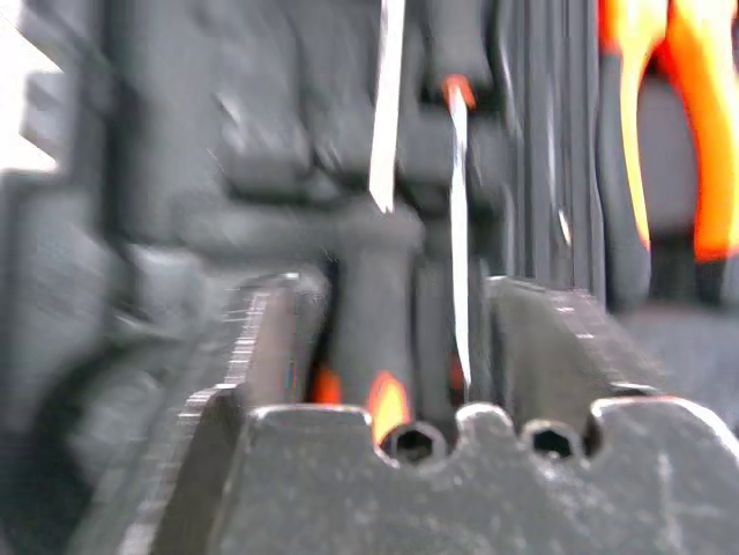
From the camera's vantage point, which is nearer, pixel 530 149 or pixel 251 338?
pixel 251 338

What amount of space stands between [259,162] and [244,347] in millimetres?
74

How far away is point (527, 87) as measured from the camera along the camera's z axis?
134 millimetres

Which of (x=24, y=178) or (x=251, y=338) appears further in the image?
(x=24, y=178)

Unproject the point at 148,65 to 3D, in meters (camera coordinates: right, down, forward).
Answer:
(-0.064, -0.061, 0.132)

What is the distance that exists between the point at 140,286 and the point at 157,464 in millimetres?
77

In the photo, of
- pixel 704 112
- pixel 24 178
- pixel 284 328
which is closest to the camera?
pixel 284 328

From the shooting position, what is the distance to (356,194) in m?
0.128

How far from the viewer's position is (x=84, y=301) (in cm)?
11.4

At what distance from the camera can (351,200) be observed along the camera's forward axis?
128 millimetres

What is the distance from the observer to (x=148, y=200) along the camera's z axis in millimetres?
128

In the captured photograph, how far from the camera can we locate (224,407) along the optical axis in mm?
62

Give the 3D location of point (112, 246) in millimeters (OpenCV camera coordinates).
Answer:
(-67, -7, 118)

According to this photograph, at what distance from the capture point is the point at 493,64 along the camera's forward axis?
135mm

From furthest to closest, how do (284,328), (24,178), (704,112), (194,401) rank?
(704,112), (24,178), (284,328), (194,401)

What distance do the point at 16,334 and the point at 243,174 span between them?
68 mm

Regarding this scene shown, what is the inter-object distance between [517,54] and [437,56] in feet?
0.079

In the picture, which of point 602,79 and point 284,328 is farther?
point 602,79

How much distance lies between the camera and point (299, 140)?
12.7 centimetres

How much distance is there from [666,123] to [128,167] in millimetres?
162

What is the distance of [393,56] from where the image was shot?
13.5 centimetres

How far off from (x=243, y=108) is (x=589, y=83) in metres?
0.100

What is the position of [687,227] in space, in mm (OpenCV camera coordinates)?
(99, -14, 140)
